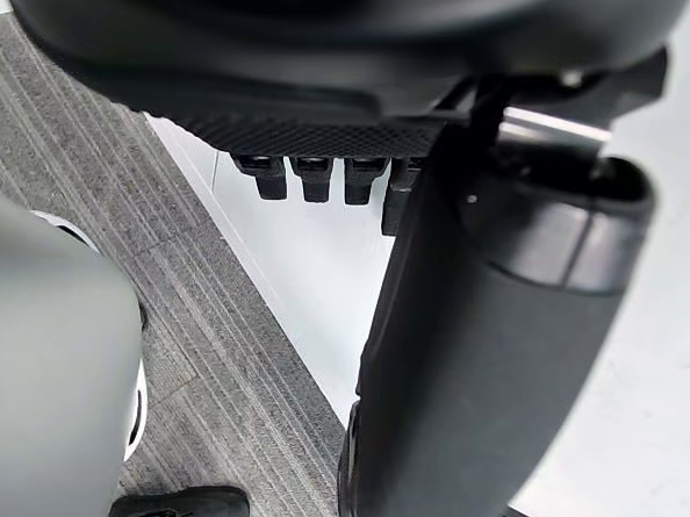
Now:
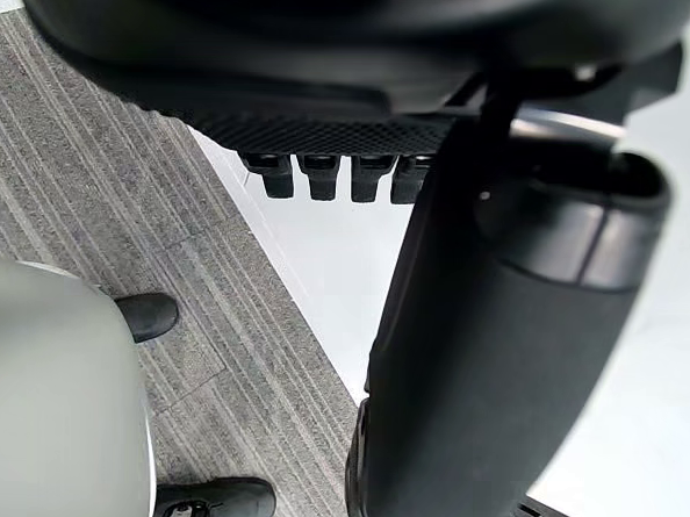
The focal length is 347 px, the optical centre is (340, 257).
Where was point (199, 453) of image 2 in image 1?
[169, 462]
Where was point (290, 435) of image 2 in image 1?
[265, 441]
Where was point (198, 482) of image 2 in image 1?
[168, 492]
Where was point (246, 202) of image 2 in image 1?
[216, 209]
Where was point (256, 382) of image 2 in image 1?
[228, 389]
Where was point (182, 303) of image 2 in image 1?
[152, 310]
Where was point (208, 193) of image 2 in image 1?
[178, 199]
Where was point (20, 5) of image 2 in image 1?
out of view
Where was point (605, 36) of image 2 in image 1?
on the gripper
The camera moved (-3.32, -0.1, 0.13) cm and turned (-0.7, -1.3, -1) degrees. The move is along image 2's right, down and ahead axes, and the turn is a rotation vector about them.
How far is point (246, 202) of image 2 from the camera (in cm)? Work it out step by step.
In image 1: (216, 209)
Lens distortion: small
With the camera's turn undone = (216, 209) rotated by (0.7, 1.3, 1) degrees = (225, 203)
Disparity in x = 225 − 246 = -21 px
Pixels from centre = 225 − 340 = -115 px
Depth = (focal length × move right − pixels from centre × move ahead) / disparity = (347 × (-3.32) − (-115) × 0.13) / (-21) = (-1152.04 − (-14.95)) / (-21) = -1137.09 / (-21) = 54.1 cm
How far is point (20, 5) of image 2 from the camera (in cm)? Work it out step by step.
In image 1: out of view, so can't triangulate
Depth ≈ 49.8 cm
